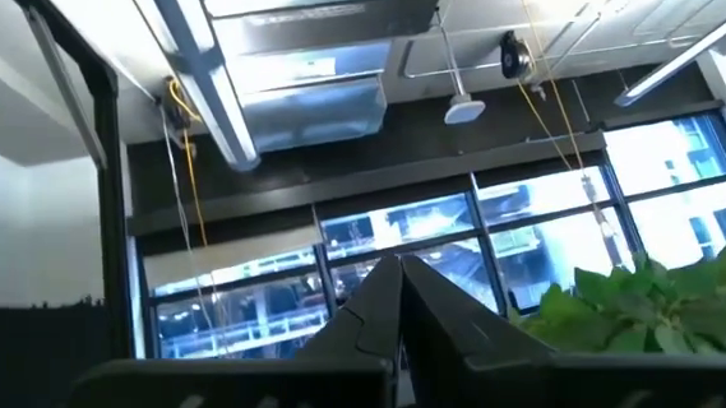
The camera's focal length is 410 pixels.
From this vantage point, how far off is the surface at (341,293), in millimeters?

The camera is 2750 millimeters from the surface at (341,293).

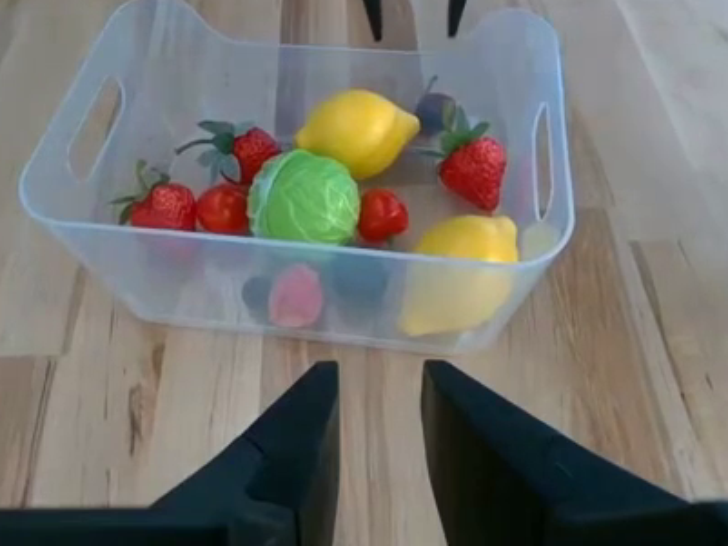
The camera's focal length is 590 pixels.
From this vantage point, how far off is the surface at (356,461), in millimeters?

The camera is 235 millimeters from the surface at (356,461).

